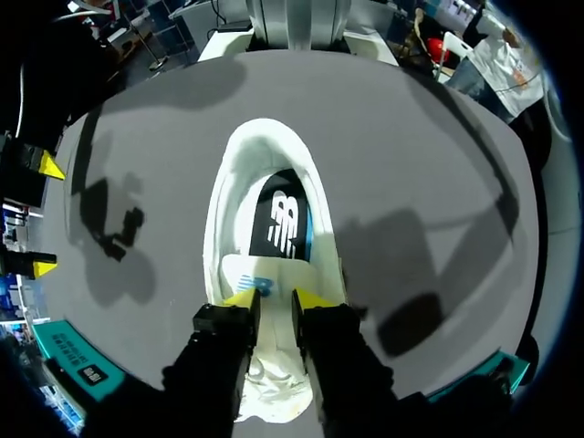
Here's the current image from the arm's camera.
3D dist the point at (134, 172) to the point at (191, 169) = 11 centimetres
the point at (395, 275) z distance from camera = 19 centimetres
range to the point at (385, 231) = 20 centimetres
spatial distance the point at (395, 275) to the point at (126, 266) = 36 centimetres
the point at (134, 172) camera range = 23 centimetres
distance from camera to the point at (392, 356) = 17 centimetres
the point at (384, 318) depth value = 18 centimetres
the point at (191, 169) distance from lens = 22 centimetres
